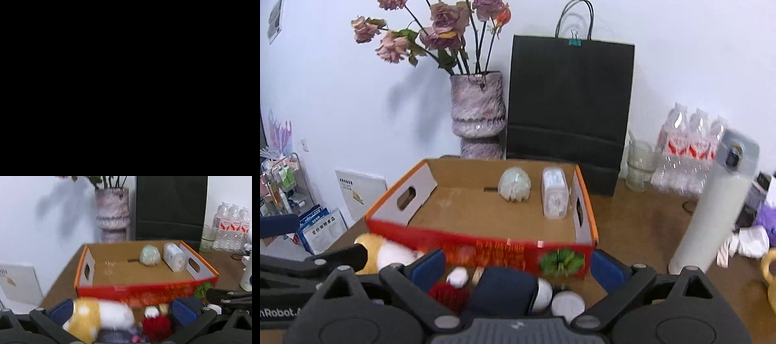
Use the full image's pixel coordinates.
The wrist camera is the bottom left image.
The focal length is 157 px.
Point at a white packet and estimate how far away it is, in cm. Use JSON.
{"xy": [173, 257], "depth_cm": 44.0}
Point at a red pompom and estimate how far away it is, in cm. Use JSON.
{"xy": [157, 325], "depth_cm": 25.0}
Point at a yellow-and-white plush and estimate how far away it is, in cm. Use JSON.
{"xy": [96, 318], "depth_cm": 25.3}
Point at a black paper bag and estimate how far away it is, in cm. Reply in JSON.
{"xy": [170, 205], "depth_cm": 49.2}
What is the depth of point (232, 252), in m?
0.596
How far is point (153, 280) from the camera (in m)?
0.425
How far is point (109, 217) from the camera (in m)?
0.509
